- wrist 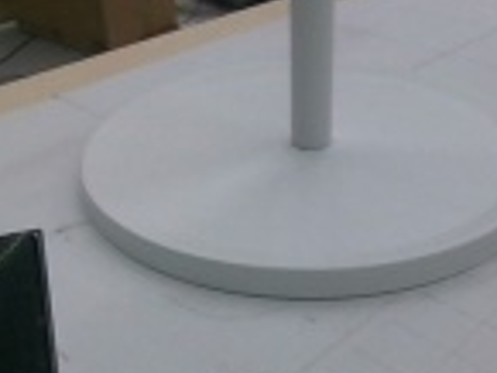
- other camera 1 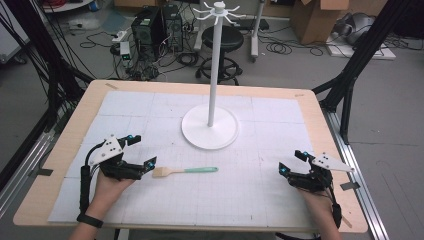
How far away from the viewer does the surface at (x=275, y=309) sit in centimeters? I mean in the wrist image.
25.7 centimeters.

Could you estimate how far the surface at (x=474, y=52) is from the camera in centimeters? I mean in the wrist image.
47.9 centimeters.

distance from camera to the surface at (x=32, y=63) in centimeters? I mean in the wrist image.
234.9 centimeters.

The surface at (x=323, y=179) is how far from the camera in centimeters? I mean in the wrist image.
31.6 centimeters.

